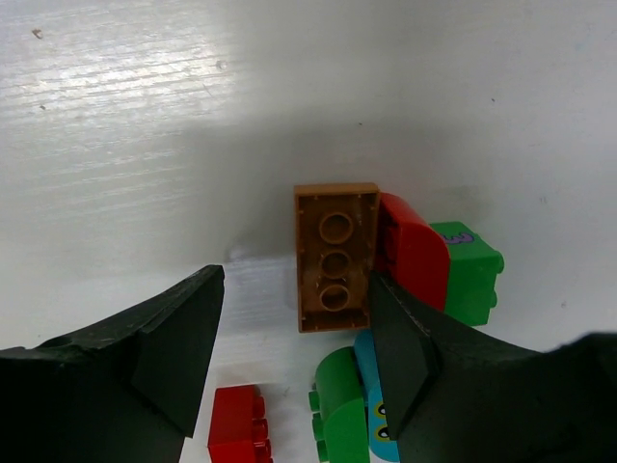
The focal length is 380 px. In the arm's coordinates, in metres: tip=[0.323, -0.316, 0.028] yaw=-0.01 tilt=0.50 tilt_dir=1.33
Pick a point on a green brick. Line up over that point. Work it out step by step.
Green brick: at (468, 271)
Spot straight below the gripper: (292, 272)
Gap right in the picture ≈ 0.062 m
Gap up in the picture ≈ 0.009 m
Picture right, in the arm's axes = (cos(yaw), sin(yaw)) = (cos(-0.01), sin(-0.01)) = (1.000, -0.010)
Picture up, in the arm's axes = (-sin(yaw), cos(yaw)) = (0.010, 1.000)
Move = gap right × picture right + gap up × picture up = 0.062 × (1.000, -0.010) + 0.009 × (0.010, 1.000) = (0.062, 0.008) m
Target = tip + move = (0.323, -0.316) + (0.062, 0.008) = (0.385, -0.308) m
Distance to move = √(0.062² + 0.008²) = 0.063 m
Lined up before the move (within 0.02 m)? 0.063 ≥ 0.02, so no
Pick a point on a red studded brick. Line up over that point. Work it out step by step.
Red studded brick: at (240, 429)
Spot straight below the gripper: (292, 272)
Gap right in the picture ≈ -0.025 m
Gap up in the picture ≈ -0.071 m
Picture right, in the arm's axes = (cos(yaw), sin(yaw)) = (cos(-0.01), sin(-0.01)) = (1.000, -0.010)
Picture up, in the arm's axes = (-sin(yaw), cos(yaw)) = (0.010, 1.000)
Move = gap right × picture right + gap up × picture up = -0.025 × (1.000, -0.010) + (-0.071) × (0.010, 1.000) = (-0.026, -0.071) m
Target = tip + move = (0.323, -0.316) + (-0.026, -0.071) = (0.297, -0.387) m
Distance to move = √((-0.026)² + (-0.071)²) = 0.076 m
Lined up before the move (within 0.02 m)? 0.076 ≥ 0.02, so no
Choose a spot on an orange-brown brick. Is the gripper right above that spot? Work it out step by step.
Orange-brown brick: at (335, 257)
Spot straight below the gripper: (292, 272)
Gap right in the picture ≈ 0.017 m
Gap up in the picture ≈ 0.006 m
Picture right, in the arm's axes = (cos(yaw), sin(yaw)) = (cos(-0.01), sin(-0.01)) = (1.000, -0.010)
Picture up, in the arm's axes = (-sin(yaw), cos(yaw)) = (0.010, 1.000)
Move = gap right × picture right + gap up × picture up = 0.017 × (1.000, -0.010) + 0.006 × (0.010, 1.000) = (0.017, 0.006) m
Target = tip + move = (0.323, -0.316) + (0.017, 0.006) = (0.340, -0.310) m
Distance to move = √(0.017² + 0.006²) = 0.018 m
Lined up (within 0.02 m)? 0.018 < 0.02, so yes
